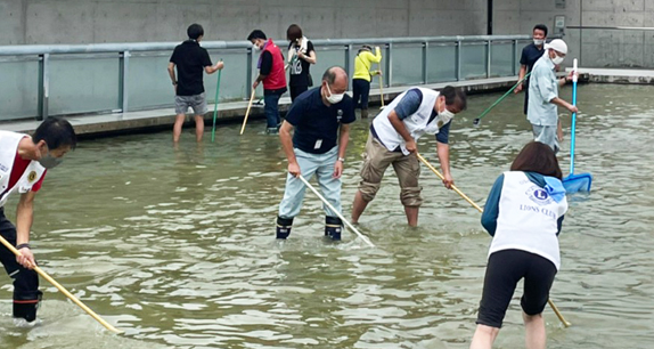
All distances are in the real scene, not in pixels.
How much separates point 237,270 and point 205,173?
521 centimetres

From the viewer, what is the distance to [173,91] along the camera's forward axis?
20151mm

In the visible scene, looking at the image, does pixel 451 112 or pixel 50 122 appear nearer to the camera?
pixel 50 122

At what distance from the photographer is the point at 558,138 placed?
16.3 m

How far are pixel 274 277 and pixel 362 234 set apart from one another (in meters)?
1.95

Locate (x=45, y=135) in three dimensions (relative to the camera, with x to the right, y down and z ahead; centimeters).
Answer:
(-154, -21, 672)

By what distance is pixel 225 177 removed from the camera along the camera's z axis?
1410 centimetres

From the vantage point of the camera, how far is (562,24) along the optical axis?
38829 mm

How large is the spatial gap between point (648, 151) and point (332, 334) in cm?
1040

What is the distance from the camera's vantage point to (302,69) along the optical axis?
18958mm

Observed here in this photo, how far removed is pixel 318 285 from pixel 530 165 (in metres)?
2.73

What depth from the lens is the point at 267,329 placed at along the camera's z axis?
763cm

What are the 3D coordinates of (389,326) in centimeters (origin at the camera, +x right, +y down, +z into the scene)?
(39, 95, 773)

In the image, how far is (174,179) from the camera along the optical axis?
13.9m

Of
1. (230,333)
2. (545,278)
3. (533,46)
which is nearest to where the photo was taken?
(545,278)

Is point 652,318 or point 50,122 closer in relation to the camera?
point 50,122

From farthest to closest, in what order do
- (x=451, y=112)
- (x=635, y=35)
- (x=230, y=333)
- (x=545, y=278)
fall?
(x=635, y=35), (x=451, y=112), (x=230, y=333), (x=545, y=278)

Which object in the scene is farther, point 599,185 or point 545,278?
point 599,185

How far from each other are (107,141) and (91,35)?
19.4 feet

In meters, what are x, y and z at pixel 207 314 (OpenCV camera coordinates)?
(-0.77, 0.90, 7.97)

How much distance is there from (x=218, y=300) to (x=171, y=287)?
50 centimetres

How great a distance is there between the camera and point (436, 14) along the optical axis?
35.1m

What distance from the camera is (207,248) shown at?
1010cm
